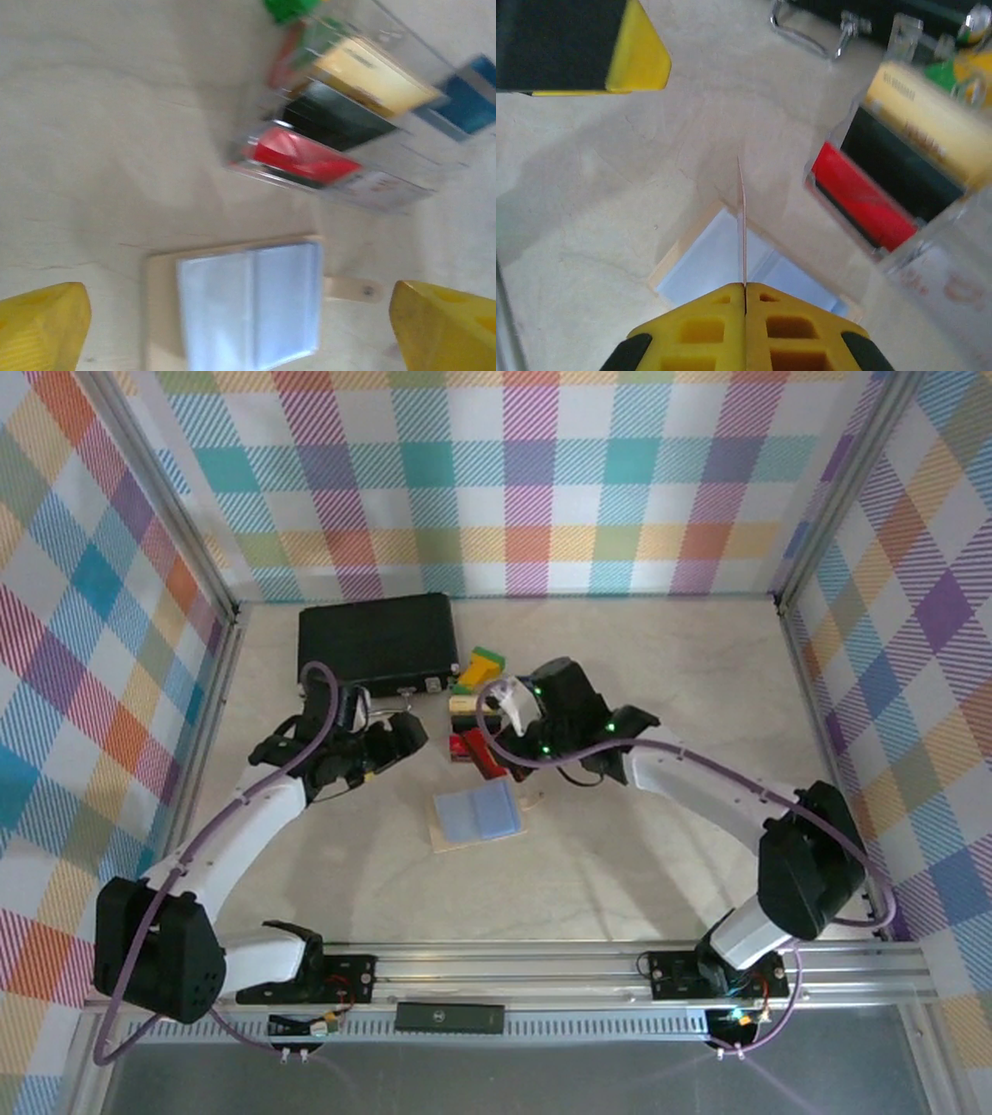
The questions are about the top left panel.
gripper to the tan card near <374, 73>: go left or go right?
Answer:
right
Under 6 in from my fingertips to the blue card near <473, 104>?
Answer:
No.
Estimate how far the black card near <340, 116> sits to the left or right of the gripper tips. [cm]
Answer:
right: 6.9
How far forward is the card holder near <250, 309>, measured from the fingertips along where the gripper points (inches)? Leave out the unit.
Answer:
4.5
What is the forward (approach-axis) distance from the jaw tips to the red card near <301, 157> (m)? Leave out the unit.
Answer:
0.152
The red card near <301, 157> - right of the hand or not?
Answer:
Yes.
